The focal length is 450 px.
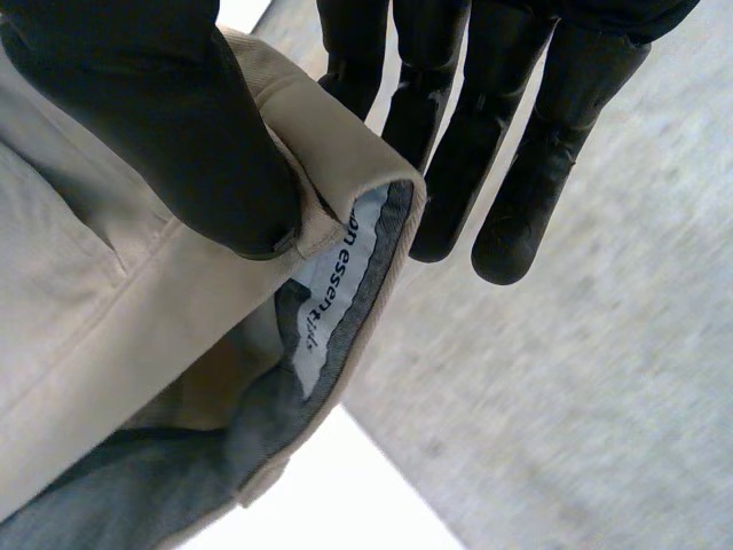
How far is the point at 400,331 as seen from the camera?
2.370 ft

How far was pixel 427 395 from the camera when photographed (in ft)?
2.282

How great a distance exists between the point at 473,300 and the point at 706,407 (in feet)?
1.017

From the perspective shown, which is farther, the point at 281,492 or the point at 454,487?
the point at 454,487

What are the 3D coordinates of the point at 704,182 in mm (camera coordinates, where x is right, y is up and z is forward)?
(433, 112, 564)

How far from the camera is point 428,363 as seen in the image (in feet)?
2.292

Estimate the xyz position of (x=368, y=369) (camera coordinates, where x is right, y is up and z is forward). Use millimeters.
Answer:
(9, -161, 741)

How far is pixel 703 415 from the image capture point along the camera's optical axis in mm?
546

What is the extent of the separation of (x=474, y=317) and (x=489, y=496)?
0.257 m

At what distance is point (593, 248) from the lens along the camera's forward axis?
2.009 feet

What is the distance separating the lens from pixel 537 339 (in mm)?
634

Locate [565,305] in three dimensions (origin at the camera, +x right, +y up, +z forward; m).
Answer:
(0.280, -0.047, 0.622)

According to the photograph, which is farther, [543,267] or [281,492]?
[543,267]

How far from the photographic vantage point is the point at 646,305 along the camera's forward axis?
22.87 inches

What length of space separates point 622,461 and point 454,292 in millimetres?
311

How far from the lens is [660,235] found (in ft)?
1.904

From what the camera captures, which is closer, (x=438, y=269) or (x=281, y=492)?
(x=281, y=492)

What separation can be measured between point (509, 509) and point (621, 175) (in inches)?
19.18

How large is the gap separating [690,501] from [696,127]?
1.530 feet

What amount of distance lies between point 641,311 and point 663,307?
0.081 feet

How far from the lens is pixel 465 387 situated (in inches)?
26.43
